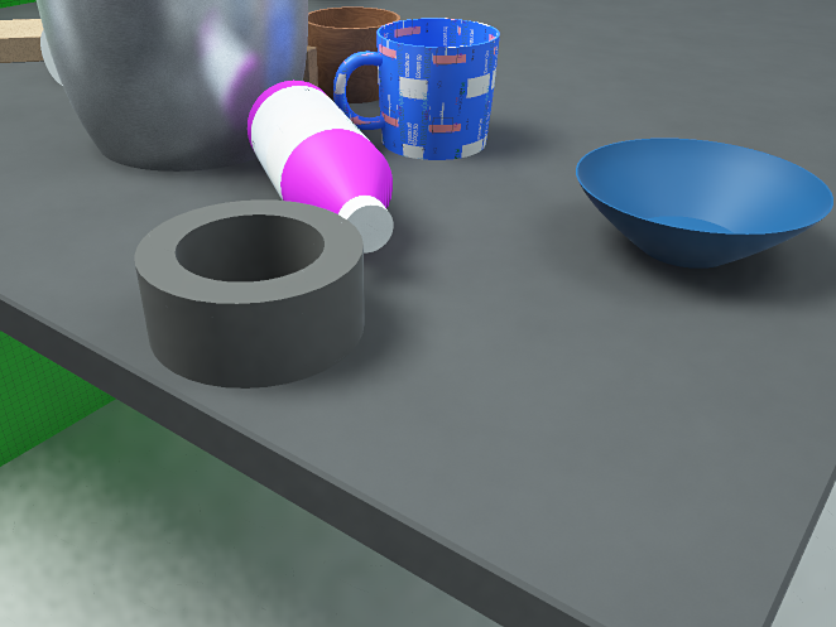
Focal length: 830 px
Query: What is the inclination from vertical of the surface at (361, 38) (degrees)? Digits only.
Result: 1
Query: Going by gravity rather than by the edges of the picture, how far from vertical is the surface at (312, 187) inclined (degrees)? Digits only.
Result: 25
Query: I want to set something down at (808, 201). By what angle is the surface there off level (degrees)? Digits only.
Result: 50
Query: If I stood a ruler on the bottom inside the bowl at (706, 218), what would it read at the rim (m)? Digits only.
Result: 0.040
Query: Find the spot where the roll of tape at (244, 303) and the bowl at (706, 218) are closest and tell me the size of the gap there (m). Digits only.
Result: 0.146
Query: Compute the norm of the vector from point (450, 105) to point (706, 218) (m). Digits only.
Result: 0.207
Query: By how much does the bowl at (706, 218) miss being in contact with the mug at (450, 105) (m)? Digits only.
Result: 0.124
